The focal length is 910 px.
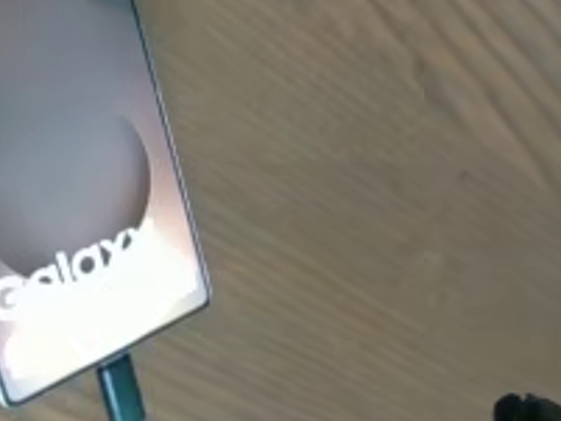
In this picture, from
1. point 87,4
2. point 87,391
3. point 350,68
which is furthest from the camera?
point 350,68

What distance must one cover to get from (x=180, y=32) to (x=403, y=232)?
5.16 inches

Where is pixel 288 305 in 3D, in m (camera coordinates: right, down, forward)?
(0.001, 0.033, 0.339)

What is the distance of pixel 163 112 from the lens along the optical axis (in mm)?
278

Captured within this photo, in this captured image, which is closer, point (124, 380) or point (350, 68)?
point (124, 380)

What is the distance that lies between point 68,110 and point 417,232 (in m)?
0.17

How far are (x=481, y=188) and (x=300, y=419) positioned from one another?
4.90 inches

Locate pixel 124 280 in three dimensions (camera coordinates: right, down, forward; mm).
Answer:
(-48, 21, 278)

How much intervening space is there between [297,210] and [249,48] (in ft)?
0.20

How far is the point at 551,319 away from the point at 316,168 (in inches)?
6.37

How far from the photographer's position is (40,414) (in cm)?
27.7

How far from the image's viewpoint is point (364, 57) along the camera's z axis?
1.136 feet

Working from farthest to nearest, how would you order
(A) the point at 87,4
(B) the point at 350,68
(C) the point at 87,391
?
(B) the point at 350,68 → (C) the point at 87,391 → (A) the point at 87,4

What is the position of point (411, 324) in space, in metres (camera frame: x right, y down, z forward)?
(0.049, 0.044, 0.385)

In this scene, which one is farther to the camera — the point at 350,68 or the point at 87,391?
the point at 350,68

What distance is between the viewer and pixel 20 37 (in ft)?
0.80

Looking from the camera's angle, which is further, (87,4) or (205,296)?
(205,296)

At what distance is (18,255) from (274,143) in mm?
107

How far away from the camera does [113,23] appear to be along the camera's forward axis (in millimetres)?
261

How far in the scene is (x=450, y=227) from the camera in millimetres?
392

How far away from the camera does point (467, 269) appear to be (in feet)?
1.32

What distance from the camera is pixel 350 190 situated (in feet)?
1.15

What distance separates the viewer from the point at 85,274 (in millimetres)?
269
